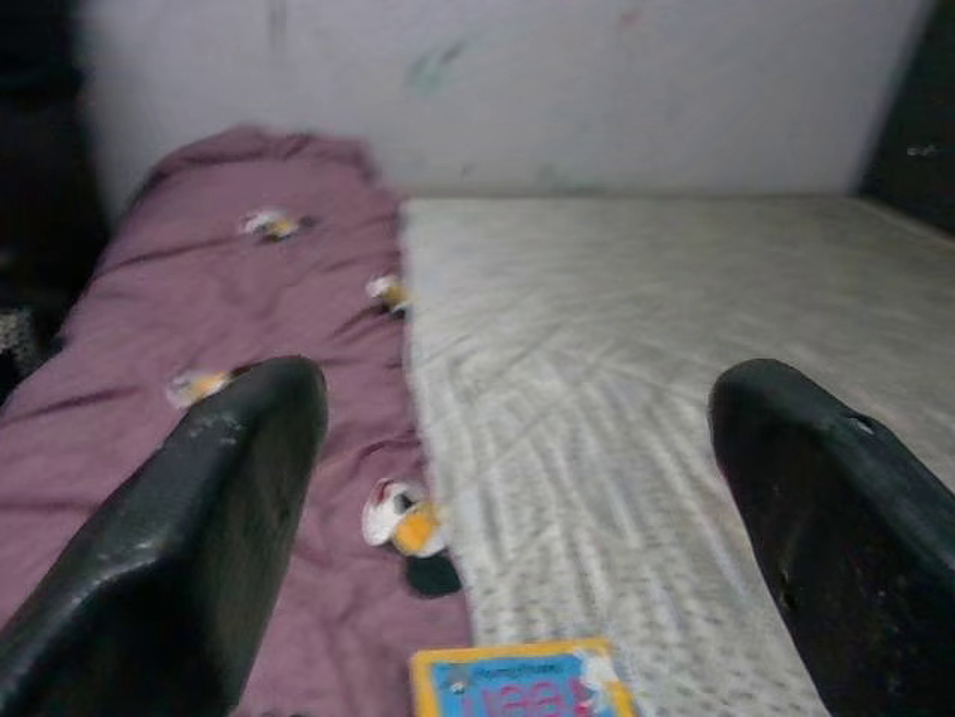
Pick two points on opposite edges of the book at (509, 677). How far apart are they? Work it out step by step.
Real size ≈ 15.6 cm
Opposite edges: (412, 677), (617, 677)
Size in the image = 617 - 412 = 205 px
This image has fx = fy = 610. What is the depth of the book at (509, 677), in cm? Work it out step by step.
Depth = focal length × real size / size in the image = 610 × 15.6 / 205 = 46.4 cm
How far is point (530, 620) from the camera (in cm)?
50.2
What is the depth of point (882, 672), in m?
0.063
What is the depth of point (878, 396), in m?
0.807
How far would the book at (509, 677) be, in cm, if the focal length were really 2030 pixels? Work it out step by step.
Depth = focal length × real size / size in the image = 2030 × 15.6 / 205 = 154.5 cm
